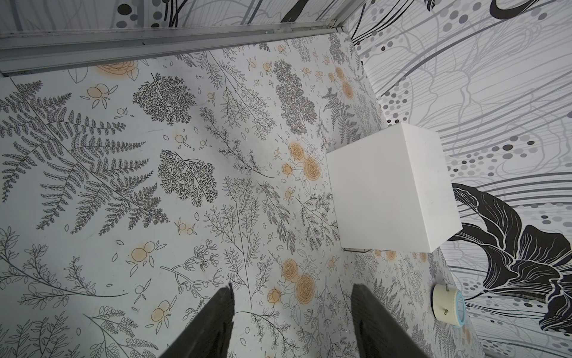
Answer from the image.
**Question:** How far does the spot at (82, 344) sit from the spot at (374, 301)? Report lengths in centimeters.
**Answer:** 23.6cm

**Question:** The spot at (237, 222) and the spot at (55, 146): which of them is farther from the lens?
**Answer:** The spot at (237, 222)

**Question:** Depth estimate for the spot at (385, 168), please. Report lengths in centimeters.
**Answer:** 29.6cm

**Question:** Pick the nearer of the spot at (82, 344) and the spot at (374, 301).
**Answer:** The spot at (374, 301)

